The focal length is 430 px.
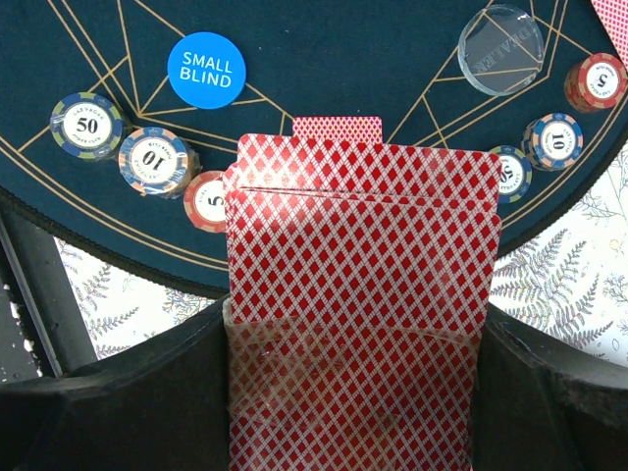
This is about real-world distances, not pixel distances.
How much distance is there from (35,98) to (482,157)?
29.2 cm

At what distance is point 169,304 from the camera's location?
1.001 feet

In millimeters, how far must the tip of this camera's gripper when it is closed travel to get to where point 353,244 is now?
50

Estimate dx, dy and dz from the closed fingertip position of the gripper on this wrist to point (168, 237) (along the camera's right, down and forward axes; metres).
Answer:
(-0.111, -0.018, 0.150)

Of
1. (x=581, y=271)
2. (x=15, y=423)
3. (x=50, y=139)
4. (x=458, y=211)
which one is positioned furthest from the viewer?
(x=581, y=271)

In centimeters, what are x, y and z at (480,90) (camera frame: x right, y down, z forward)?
(12.3, -10.7, 30.2)

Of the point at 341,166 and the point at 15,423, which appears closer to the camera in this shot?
the point at 15,423

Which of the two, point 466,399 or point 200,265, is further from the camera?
point 200,265

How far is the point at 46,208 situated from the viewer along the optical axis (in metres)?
0.291

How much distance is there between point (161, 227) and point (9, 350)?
0.427ft

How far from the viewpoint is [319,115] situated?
298 mm

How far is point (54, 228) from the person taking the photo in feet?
0.961

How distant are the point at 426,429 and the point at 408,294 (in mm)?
36

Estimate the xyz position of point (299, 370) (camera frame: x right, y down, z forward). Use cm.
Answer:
(-0.3, 3.4, 10.7)

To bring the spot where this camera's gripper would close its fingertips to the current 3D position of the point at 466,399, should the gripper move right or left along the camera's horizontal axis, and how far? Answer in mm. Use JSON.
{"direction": "right", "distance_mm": 25}

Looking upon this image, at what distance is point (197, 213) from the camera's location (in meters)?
0.281

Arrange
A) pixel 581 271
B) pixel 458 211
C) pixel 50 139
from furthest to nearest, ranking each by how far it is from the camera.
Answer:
pixel 581 271 > pixel 50 139 > pixel 458 211

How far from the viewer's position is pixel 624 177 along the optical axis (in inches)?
12.49

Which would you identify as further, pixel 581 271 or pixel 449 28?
pixel 581 271

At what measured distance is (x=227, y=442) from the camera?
4.35 inches

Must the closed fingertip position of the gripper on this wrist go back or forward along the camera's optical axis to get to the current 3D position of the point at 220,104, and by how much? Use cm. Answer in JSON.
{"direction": "forward", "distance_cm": 14.2}

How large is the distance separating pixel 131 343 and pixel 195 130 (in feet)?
0.503

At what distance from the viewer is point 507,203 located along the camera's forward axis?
30.8 centimetres

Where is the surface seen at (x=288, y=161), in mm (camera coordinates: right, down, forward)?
(-6, -17, 101)

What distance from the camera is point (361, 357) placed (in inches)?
4.14

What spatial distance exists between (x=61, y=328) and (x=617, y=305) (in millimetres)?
422
